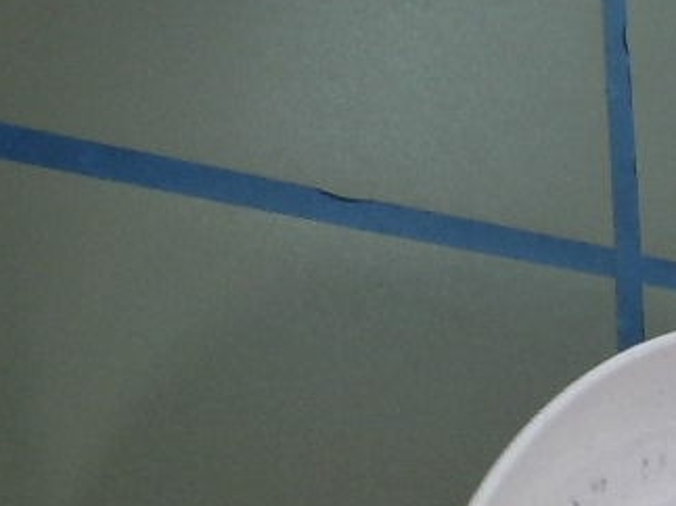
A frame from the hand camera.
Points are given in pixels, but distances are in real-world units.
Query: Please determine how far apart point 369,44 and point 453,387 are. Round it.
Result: 0.10 metres
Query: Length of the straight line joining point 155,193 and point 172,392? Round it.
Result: 0.05 metres
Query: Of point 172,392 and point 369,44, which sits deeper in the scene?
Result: Point 369,44
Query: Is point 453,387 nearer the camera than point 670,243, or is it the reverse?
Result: Point 453,387
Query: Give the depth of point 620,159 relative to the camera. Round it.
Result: 0.31 metres
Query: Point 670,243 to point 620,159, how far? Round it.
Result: 0.03 metres
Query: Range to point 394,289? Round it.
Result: 0.26 metres
